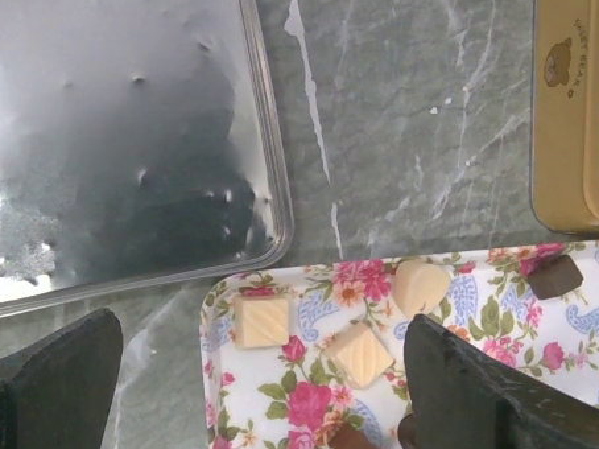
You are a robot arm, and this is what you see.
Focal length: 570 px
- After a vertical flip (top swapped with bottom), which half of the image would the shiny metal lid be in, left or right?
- left
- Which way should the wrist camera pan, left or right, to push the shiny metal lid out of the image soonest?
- right
